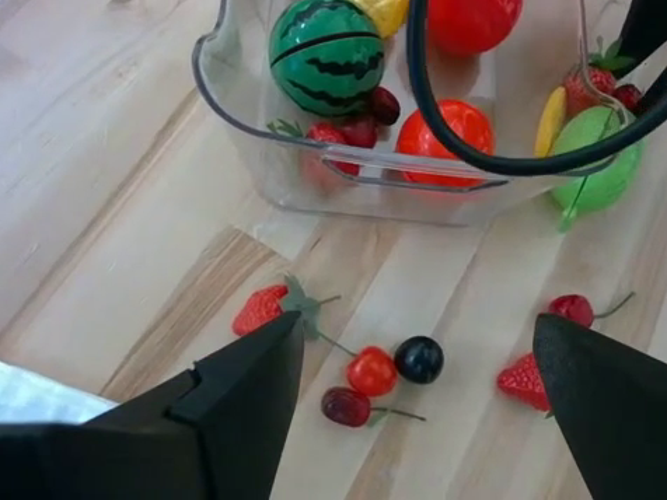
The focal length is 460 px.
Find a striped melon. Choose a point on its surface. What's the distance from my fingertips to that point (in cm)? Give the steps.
Where the fingertips would meet: pixel (421, 331), depth ≈ 11.0 cm
Striped melon: pixel (329, 52), depth ≈ 21.8 cm
Ahead = object depth − fingertip depth = 21.8 − 11.0 = 10.8 cm
Right of the fingertips ≈ -3.4 cm
Down from the fingertips ≈ -11.6 cm
Distance = √(ahead² + right² + down²) = √(10.8² + (-3.4)² + (-11.6)²) = 16.2 cm
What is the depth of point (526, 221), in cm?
28.2
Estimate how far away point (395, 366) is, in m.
0.238
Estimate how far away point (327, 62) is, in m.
0.220
